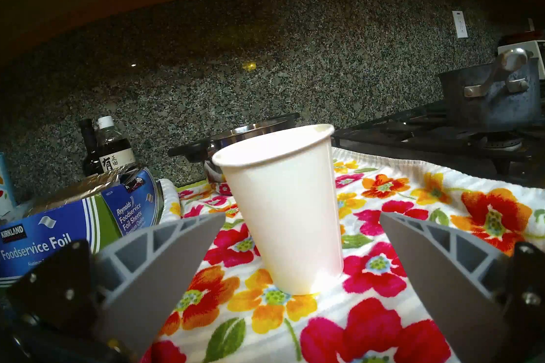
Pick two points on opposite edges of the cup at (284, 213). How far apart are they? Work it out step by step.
True span ≈ 12.6 cm
Opposite edges: (271, 132), (297, 294)
Span in the image = √((297 - 271)² + (294 - 132)²) = 164 px
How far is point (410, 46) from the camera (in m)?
0.78
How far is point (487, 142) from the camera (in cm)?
29.9
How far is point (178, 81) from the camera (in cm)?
55.6
